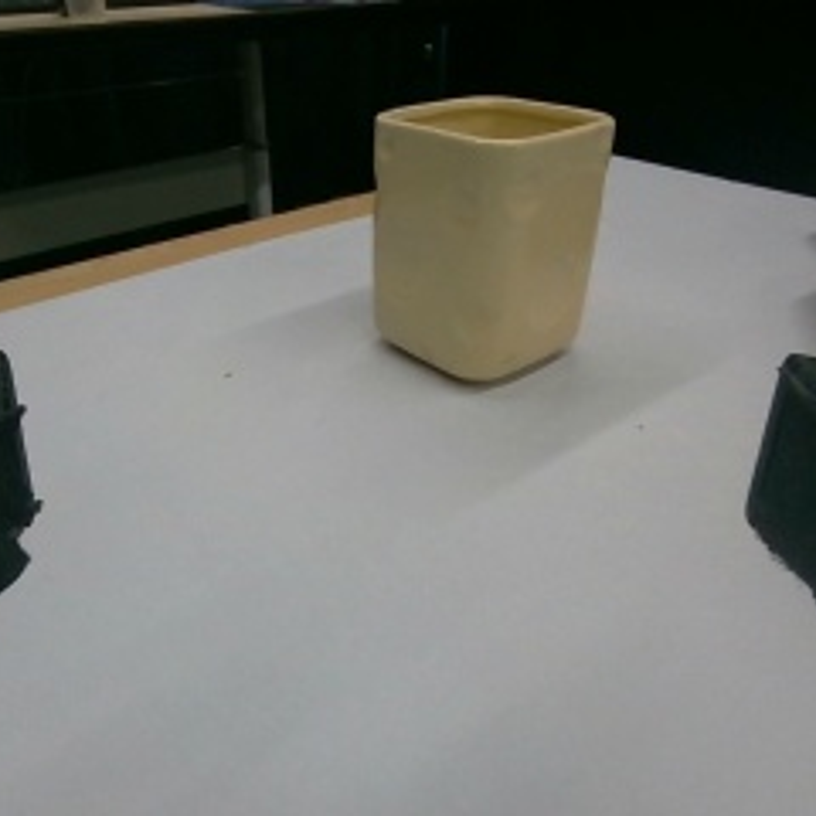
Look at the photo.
A gripper closing on the cup seen at 491,161 needs an opening of about 9.6 cm.
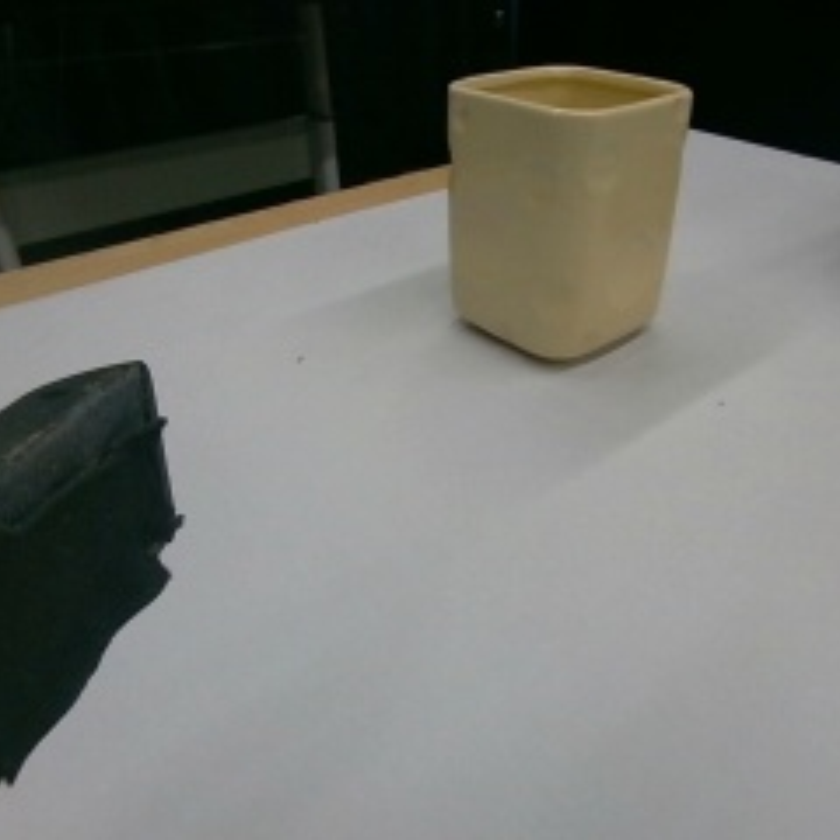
A gripper closing on the cream square cup needs an opening of about 9.8 cm.
